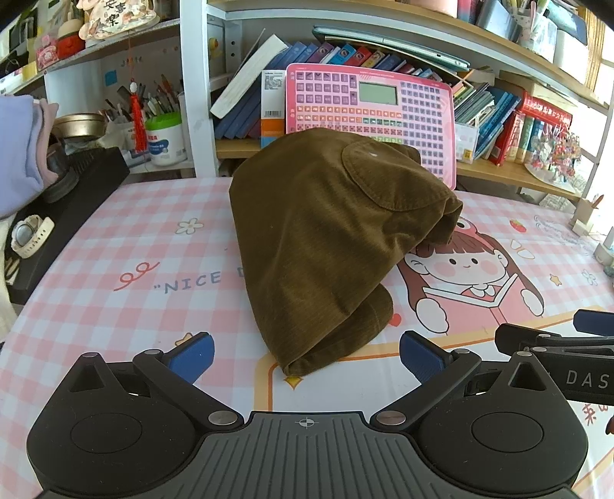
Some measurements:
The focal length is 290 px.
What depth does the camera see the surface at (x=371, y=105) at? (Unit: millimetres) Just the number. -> 417
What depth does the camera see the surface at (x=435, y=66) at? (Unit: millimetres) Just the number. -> 372
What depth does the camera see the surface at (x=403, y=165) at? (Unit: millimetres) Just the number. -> 287
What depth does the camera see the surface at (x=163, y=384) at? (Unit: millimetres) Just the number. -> 70
